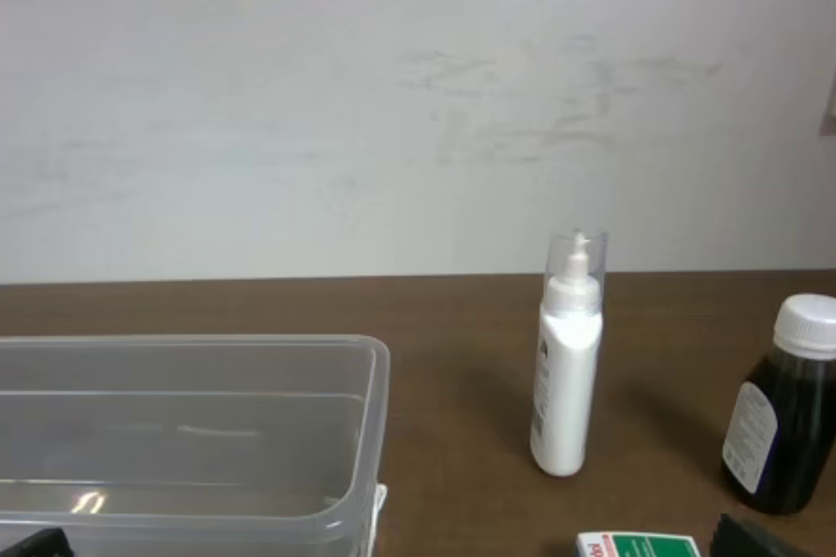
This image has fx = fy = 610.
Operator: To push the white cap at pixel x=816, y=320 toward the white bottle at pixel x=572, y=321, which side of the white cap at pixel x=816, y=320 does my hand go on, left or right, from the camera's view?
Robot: Right
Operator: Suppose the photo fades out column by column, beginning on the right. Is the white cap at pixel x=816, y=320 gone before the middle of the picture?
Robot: Yes
